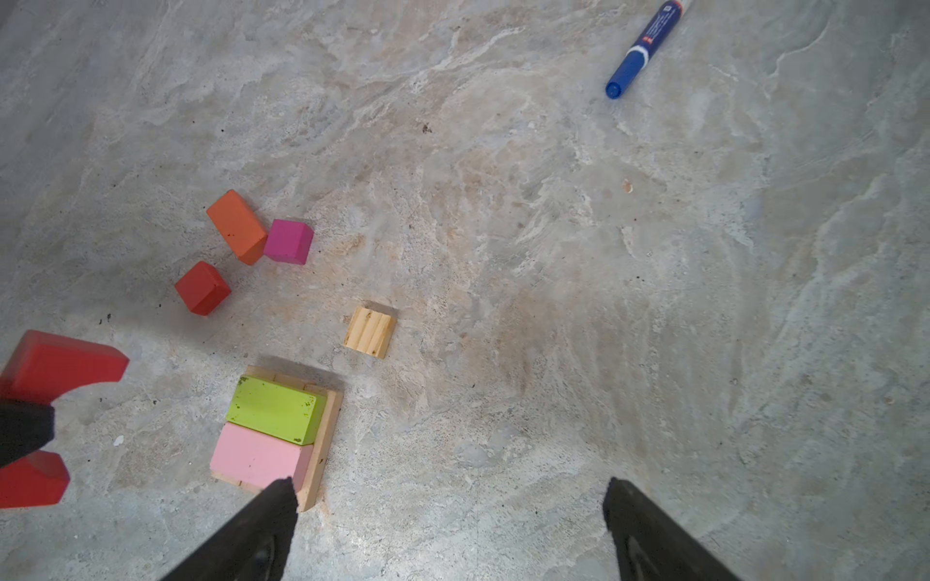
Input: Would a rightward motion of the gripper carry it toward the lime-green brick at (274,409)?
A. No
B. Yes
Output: A.
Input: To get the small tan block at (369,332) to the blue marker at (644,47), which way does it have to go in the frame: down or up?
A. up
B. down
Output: A.
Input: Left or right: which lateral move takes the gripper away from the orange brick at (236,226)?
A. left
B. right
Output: B.
